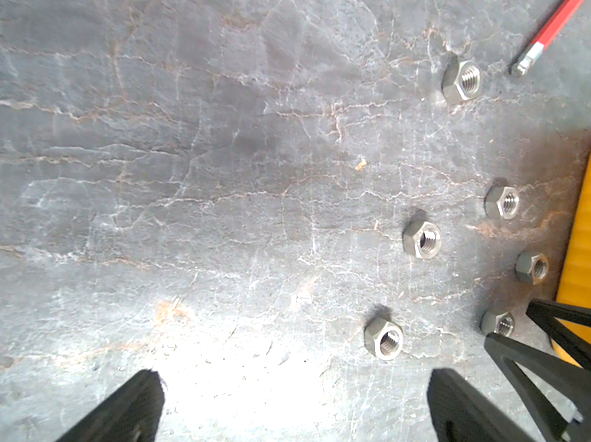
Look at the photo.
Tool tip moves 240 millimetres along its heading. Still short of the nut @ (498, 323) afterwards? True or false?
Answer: false
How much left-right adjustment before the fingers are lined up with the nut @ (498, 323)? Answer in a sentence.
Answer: The lateral offset of the nut @ (498, 323) from the gripper fingertips is 170 millimetres right.
